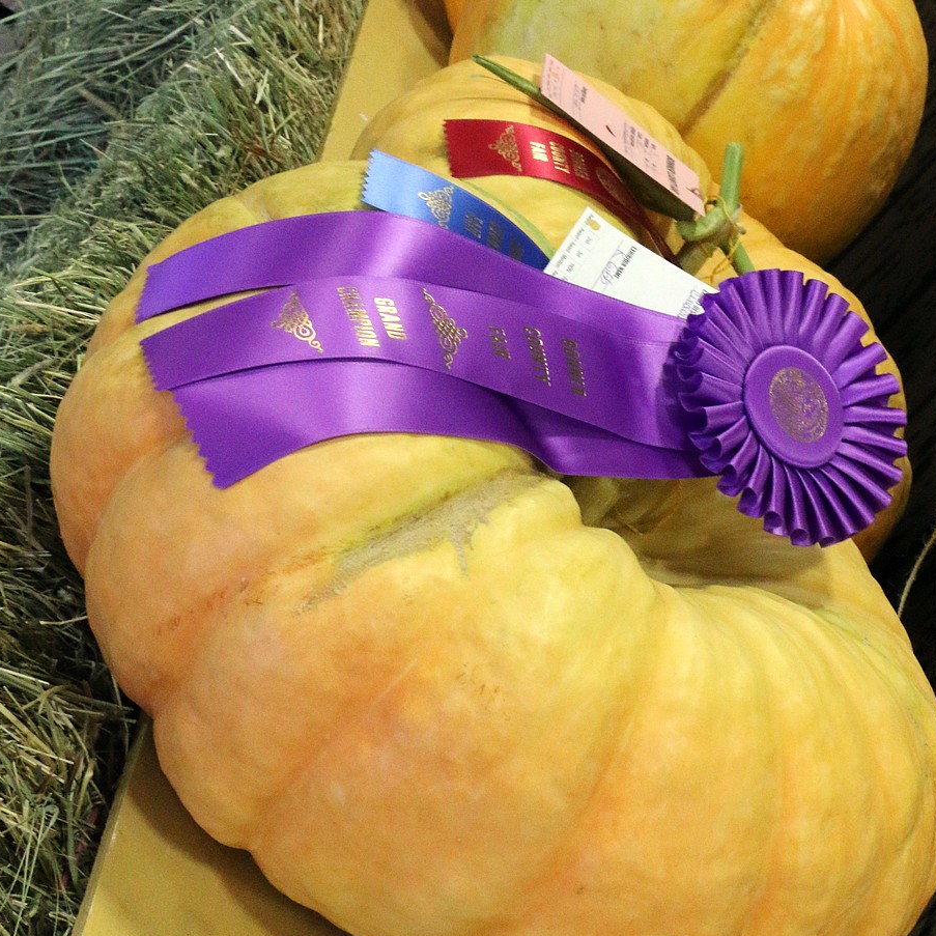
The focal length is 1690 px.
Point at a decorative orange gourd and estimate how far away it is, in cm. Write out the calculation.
Position in the image: (510, 695)
Endpoints: (59, 412), (903, 935)
Apparent size = √((903 - 59)² + (935 - 412)²) = 993 px
True size ≈ 39.9 cm
Distance = focal length · true size / apparent size = 1690 · 39.9 / 993 = 67.9 cm
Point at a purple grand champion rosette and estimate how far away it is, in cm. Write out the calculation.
Position in the image: (520, 364)
Endpoints: (139, 309), (903, 419)
Apparent size = √((903 - 139)² + (419 - 309)²) = 772 px
True size ≈ 32.6 cm
Distance = focal length · true size / apparent size = 1690 · 32.6 / 772 = 71.4 cm
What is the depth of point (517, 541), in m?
0.672
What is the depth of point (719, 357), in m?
0.720
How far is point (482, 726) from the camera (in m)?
0.655
